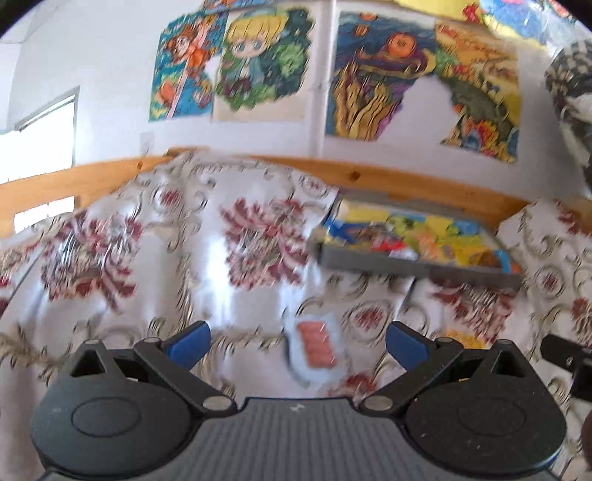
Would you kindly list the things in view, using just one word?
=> Cloth, tray, packet, pictures, wall, rail, gripper
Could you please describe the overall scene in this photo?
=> A pale cloth with dark red floral designs and curling scrollwork is spread out in front of a wooden rail, with a grey tray of colourful contents resting on it. Several brightly coloured pictures hang on the white wall behind. Dark gripper parts with blue tips reach in from the bottom of the view.
Between the flowered cloth at (147,266) and the grey tray at (374,261), which is nearer the lens?
=> The flowered cloth.
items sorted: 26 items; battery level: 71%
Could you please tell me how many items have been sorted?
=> So far, 26 items have been sorted.
How far apart are the flowered cloth at (147,266) and the spot at (94,136) in real space, point to point? I need it in millimetres. No need to be exact.
=> 895 mm.
Estimate how far from the lens the spot at (131,254) is. I need it in millimetres. No need to be exact.
=> 321 mm.
